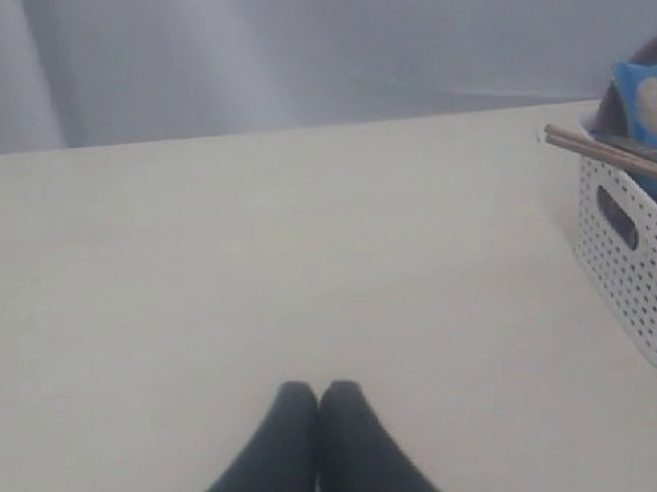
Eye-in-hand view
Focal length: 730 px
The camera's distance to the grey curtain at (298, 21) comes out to 71.7 cm.
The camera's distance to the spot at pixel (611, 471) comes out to 34.8 cm.
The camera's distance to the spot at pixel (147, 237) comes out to 55.8 cm.
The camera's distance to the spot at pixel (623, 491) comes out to 33.9 cm.
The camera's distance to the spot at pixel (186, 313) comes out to 47.6 cm.
